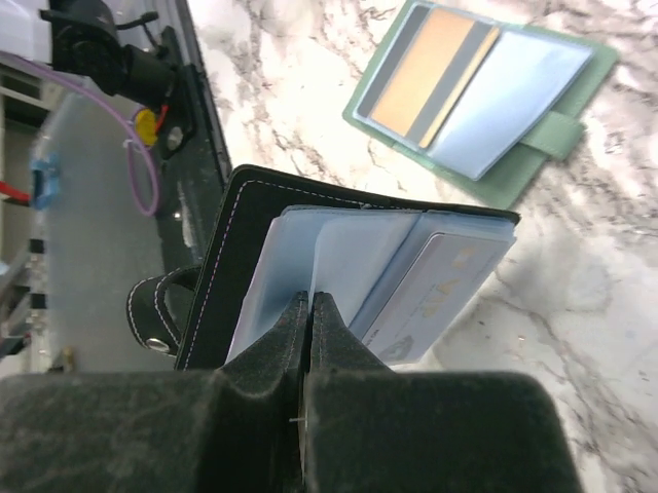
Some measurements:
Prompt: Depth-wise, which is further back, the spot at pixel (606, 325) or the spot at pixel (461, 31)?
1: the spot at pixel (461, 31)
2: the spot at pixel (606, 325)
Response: 1

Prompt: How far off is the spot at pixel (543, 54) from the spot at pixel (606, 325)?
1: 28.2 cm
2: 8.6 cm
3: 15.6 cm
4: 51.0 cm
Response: 3

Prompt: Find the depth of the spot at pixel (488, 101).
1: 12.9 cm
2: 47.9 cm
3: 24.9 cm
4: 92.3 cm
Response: 3

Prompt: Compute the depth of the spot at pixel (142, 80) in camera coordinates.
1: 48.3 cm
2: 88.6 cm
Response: 1

